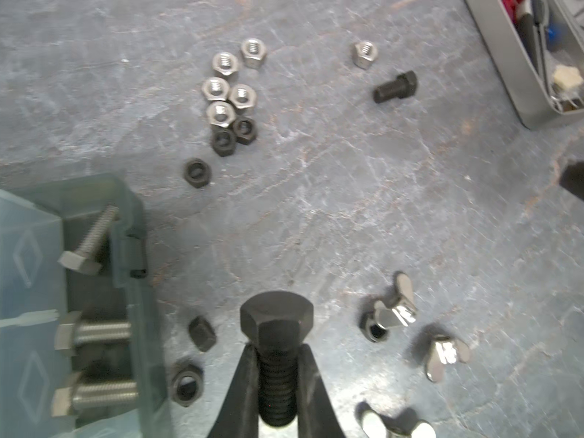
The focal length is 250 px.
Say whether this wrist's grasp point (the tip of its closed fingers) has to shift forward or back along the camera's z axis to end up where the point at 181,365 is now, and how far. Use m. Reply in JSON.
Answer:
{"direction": "forward", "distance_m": 0.087}

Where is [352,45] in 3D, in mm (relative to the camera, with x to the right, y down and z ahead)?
(68, -187, 284)

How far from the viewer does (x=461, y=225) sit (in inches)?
10.08

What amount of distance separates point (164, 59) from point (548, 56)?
0.452 meters

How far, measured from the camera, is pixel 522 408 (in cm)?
22.5

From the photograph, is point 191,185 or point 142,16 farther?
point 142,16

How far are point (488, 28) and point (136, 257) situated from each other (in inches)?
17.90

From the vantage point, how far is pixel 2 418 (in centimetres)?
11.5

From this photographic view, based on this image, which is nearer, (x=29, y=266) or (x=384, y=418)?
(x=29, y=266)

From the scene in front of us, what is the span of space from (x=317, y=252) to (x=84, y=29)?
0.304 meters

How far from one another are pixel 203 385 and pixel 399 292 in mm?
174

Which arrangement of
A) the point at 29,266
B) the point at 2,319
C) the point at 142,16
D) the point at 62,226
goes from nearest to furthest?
the point at 2,319 < the point at 29,266 < the point at 62,226 < the point at 142,16

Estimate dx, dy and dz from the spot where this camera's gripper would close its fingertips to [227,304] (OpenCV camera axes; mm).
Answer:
(-46, 16, 103)

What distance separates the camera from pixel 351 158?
25.0cm

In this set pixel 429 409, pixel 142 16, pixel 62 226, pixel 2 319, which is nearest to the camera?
pixel 2 319

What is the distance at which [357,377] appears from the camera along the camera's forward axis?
0.670 ft

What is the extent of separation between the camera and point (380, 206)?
0.244 metres

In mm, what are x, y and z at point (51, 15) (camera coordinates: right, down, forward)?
(-237, -187, 224)

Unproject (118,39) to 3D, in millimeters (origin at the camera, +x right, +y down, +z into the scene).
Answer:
(-173, -167, 231)

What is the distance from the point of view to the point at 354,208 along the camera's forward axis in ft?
0.781

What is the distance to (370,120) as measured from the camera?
265 millimetres

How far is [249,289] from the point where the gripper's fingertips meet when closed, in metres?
0.113

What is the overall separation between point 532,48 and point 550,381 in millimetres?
338

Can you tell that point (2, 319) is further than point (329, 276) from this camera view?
No

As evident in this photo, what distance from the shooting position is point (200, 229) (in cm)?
20.6

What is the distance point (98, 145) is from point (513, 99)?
45.2cm

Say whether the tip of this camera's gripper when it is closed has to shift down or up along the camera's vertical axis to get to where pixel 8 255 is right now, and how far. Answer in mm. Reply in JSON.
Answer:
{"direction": "up", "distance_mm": 30}
